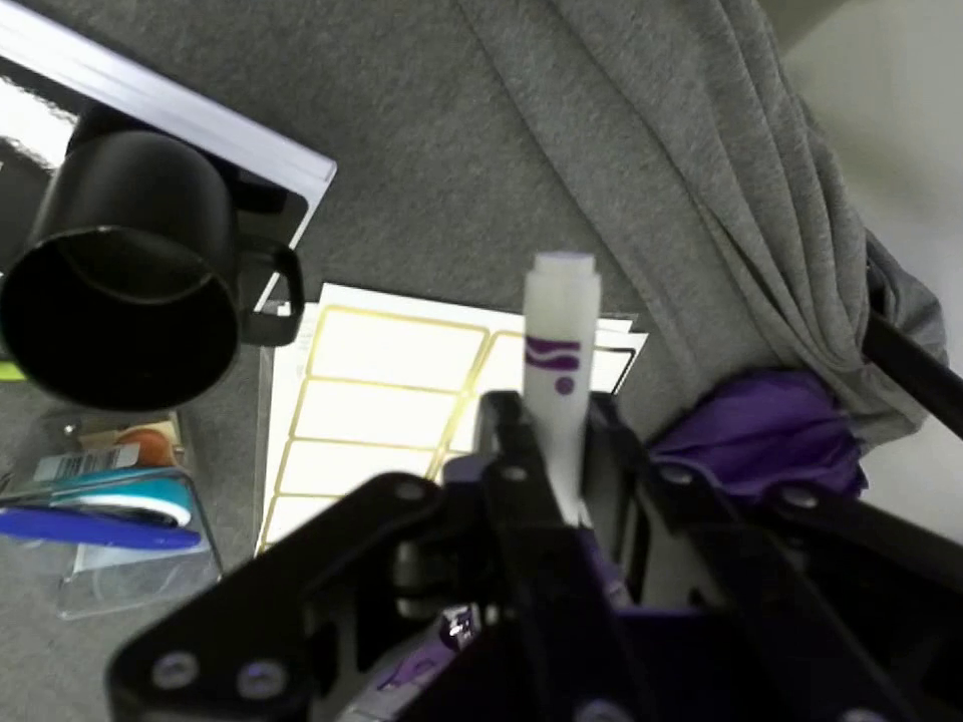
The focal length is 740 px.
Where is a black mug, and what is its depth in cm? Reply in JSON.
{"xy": [128, 319], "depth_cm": 32.5}
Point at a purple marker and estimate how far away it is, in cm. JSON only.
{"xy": [561, 287], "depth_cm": 15.0}
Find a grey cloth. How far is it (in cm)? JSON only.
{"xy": [534, 126], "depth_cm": 36.5}
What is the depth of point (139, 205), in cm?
25.3
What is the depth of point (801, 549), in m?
0.114
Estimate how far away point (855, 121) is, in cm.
77.5
